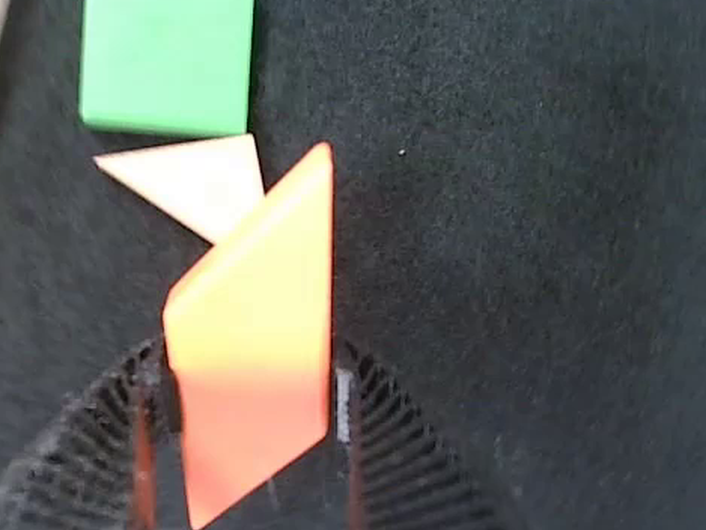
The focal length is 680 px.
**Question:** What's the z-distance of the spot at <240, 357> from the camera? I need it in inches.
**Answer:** 4.8

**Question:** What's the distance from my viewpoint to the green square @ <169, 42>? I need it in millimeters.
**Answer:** 149

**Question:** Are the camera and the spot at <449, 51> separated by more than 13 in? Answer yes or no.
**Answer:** no

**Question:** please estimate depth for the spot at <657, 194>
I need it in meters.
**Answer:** 0.190

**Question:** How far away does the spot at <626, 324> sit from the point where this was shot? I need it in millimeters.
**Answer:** 189

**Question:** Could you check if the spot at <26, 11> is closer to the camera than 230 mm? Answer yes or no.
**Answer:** yes

